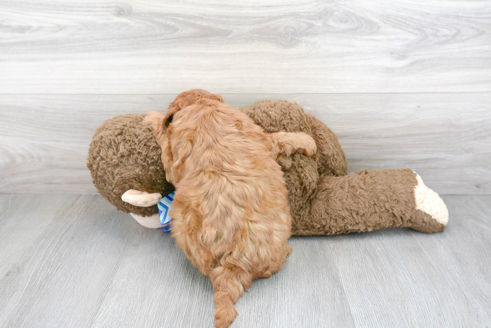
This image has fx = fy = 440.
What distance separates pixel (129, 63) from the camera? A rough figure will do. Tell me briefly. Roughly 725 millimetres.
What distance separates the brown teddy bear from the camera? A rough figure will do. Tell me briefly. Roughly 654 millimetres.
What distance separates pixel (366, 216) from the camera? A rough figure will do. Tell me briefly. Roughly 668 millimetres.
What distance separates pixel (50, 141) from the camera? A rough figure will do. Tell me briefly. Roughly 790 millimetres.
What distance separates pixel (390, 26) from the camera? A rough figure will do. Tell me briefly. Roughly 698 millimetres.
Measure pixel (366, 216) to the brown teddy bear seen at (302, 178), straight line. A rough figure will do. Tell me briefly. About 114 millimetres apart.
